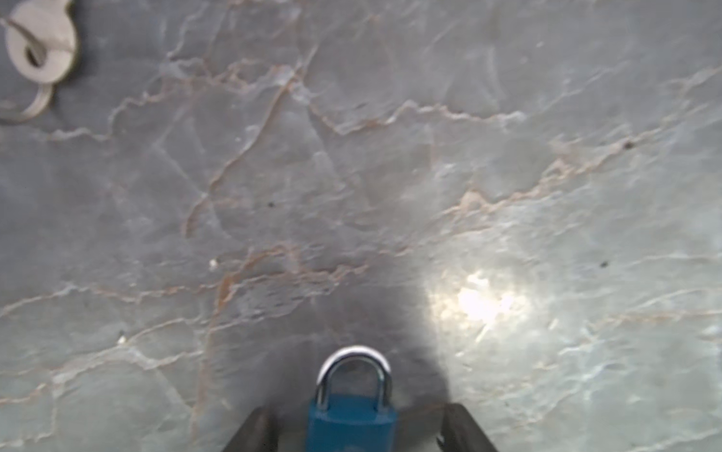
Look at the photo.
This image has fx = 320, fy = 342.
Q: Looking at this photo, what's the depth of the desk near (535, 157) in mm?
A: Around 87 millimetres.
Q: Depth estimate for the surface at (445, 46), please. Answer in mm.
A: Around 81 millimetres.
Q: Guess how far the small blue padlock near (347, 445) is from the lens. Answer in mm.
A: Around 86 millimetres.
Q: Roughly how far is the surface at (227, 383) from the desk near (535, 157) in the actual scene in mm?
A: Around 103 millimetres.
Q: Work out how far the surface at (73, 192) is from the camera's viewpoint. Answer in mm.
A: Around 80 millimetres.
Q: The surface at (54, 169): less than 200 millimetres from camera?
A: Yes.
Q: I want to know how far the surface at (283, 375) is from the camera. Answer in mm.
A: Around 93 millimetres.
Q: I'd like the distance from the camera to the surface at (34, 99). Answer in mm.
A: Around 77 millimetres.
